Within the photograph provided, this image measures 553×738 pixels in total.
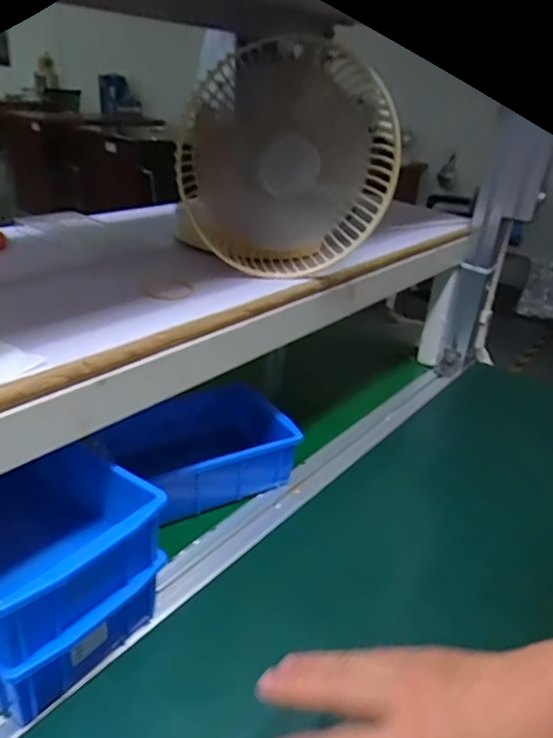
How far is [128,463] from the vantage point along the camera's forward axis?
63.7 centimetres

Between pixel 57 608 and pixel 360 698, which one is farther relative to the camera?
pixel 57 608

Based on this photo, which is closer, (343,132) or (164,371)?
(343,132)

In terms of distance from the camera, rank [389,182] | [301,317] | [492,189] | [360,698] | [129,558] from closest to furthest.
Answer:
[360,698]
[129,558]
[389,182]
[301,317]
[492,189]

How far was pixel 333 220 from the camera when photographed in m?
0.580

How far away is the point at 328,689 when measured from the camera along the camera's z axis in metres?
0.326

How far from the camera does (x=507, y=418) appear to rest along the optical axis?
1.160 metres

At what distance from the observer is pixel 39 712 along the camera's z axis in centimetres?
37.7

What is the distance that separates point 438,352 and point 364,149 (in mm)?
462

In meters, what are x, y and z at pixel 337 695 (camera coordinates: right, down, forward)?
(0.035, 0.185, 0.323)

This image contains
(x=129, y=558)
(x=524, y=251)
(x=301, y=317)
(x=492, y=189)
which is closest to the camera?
(x=129, y=558)

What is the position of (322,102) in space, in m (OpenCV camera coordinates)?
(0.042, -0.246, 0.526)

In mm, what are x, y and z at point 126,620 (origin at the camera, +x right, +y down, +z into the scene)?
(-113, 190, 432)

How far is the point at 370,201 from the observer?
1.770 ft

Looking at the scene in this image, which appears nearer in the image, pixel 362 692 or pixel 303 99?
pixel 362 692

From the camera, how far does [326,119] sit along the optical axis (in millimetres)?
531

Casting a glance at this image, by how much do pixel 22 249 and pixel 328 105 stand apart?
0.313 m

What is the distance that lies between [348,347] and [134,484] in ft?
2.037

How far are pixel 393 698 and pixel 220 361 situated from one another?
1.429 ft

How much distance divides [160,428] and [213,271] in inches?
8.44

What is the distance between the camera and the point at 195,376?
0.683m

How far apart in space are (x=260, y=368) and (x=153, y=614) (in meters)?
0.631

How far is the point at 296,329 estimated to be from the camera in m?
0.655
